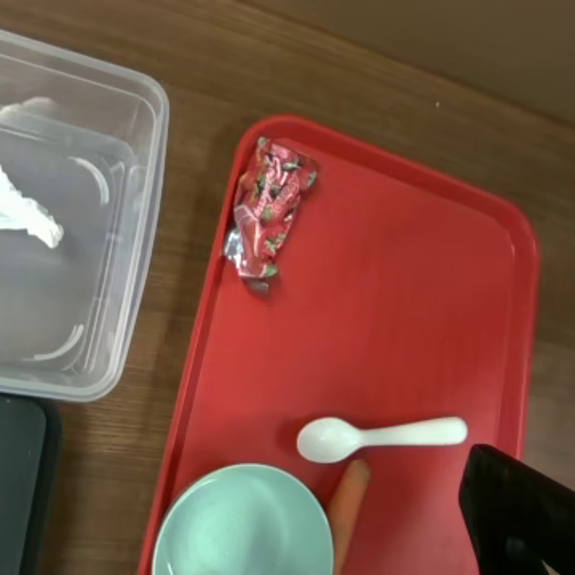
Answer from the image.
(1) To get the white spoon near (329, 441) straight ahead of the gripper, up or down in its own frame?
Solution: down
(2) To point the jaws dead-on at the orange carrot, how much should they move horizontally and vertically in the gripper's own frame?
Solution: right 9.4cm / down 23.4cm
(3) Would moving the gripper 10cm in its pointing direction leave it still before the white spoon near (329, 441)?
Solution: yes
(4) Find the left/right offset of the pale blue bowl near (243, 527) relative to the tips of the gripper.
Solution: right 2.0cm
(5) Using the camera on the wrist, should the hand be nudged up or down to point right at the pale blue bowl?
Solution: down
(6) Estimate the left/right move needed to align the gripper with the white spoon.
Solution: right 8.6cm
